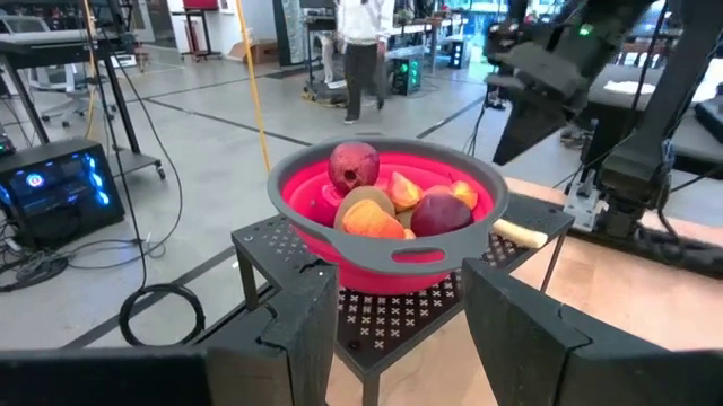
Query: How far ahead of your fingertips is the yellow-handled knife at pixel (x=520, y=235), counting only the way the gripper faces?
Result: 236 millimetres.
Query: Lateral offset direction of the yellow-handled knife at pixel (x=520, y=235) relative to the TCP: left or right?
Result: Right.
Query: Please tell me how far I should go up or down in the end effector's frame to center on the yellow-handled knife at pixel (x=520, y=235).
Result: Down by 96 millimetres.
